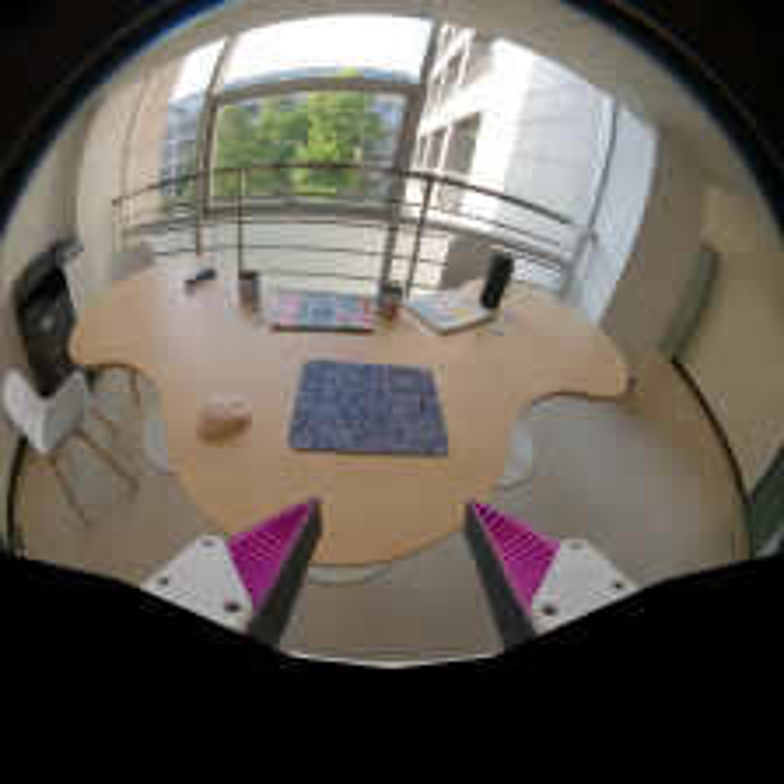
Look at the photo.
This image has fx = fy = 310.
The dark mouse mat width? 297 mm
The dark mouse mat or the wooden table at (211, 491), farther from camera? The dark mouse mat
